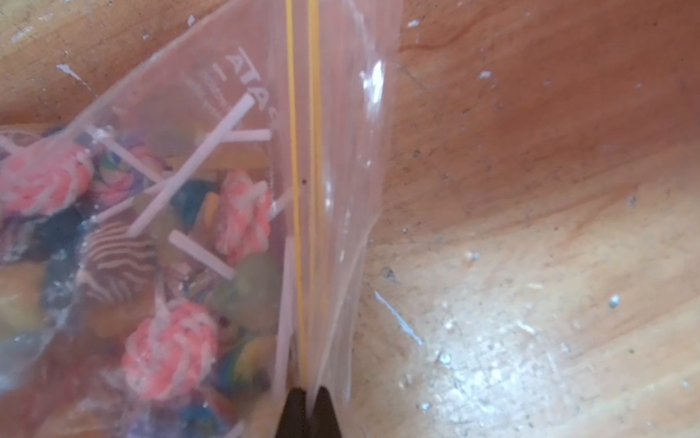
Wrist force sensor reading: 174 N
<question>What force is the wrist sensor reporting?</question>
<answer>The wrist sensor is reporting 174 N.</answer>
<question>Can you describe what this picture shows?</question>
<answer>A clear zip bag filled with colorful lollipop-like pieces on sticks lies on a scuffed brown wooden surface, with dark gripper tips at its edge.</answer>
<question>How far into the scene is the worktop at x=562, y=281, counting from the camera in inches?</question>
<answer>About 4.7in</answer>
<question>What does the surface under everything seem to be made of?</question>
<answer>It seems to be made of wood.</answer>
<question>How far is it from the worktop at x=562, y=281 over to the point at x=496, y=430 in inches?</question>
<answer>About 1.8in</answer>
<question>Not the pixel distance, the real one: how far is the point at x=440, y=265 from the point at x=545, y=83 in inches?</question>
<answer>About 2.4in</answer>
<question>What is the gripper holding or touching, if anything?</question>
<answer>The edge of a clear bag</answer>
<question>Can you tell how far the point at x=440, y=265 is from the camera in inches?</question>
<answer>About 4.7in</answer>
